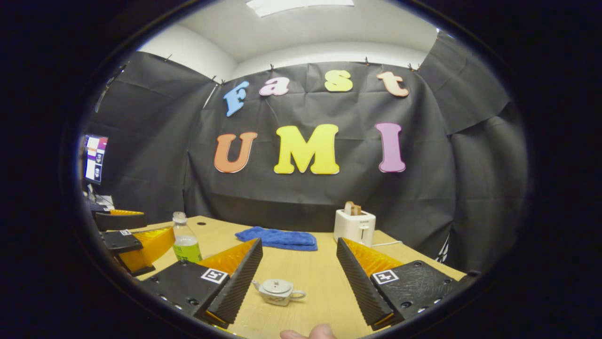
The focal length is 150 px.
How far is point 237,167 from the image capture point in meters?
0.865

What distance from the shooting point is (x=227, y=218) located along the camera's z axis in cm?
82.5

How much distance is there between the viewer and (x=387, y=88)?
2.404 ft

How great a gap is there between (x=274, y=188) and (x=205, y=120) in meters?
0.904

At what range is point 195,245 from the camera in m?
0.215

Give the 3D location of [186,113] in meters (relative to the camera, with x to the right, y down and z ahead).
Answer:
(-0.970, -0.562, 0.851)

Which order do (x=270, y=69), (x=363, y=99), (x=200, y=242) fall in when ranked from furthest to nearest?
(x=270, y=69) → (x=363, y=99) → (x=200, y=242)

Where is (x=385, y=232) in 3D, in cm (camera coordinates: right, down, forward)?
(45.6, 37.0, 67.7)

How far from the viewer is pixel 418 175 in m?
0.634

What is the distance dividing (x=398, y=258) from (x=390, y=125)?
72.7 cm

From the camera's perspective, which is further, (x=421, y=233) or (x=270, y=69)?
(x=270, y=69)

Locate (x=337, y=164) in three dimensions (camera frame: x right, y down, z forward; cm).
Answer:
(18.1, -5.5, 75.9)

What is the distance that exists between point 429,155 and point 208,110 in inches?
66.28

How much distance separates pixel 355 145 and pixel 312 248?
1.989 ft

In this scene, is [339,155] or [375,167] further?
[339,155]

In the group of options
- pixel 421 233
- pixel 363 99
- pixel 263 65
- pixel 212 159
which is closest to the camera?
pixel 421 233

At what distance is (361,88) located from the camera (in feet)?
2.608

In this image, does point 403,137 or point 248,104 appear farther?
point 248,104

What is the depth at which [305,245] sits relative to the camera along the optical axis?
0.553m

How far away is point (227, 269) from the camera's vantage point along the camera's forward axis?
7.6cm

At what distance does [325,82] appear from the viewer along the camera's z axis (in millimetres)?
860

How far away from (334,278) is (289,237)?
33.5cm

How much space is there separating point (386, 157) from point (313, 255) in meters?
0.621
